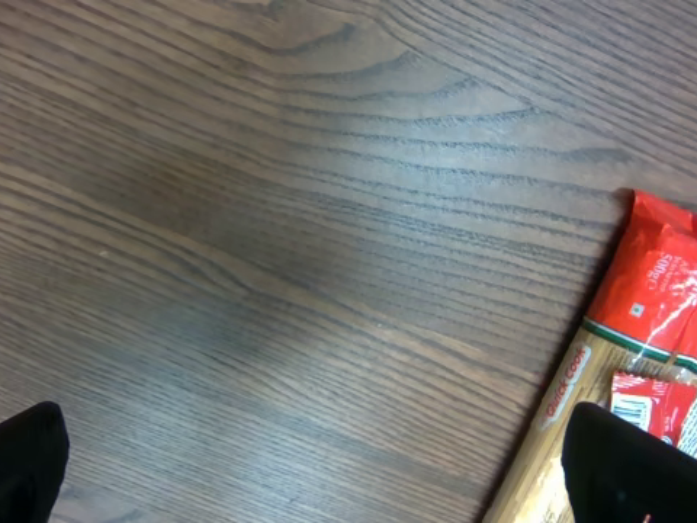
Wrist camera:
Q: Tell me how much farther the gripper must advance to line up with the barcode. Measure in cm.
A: Close to 9 cm.
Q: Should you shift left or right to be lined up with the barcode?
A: Right, I think.
